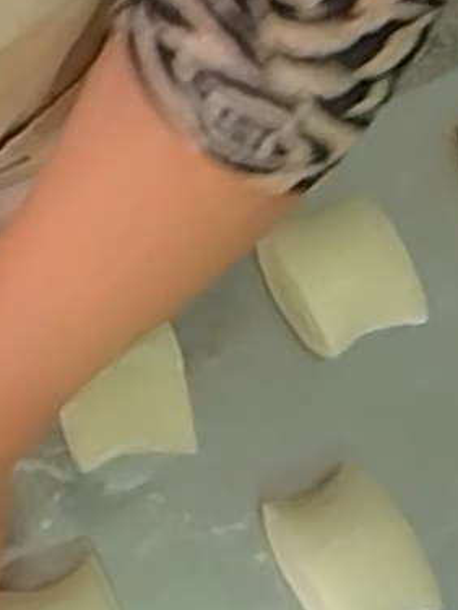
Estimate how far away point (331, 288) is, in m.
0.526
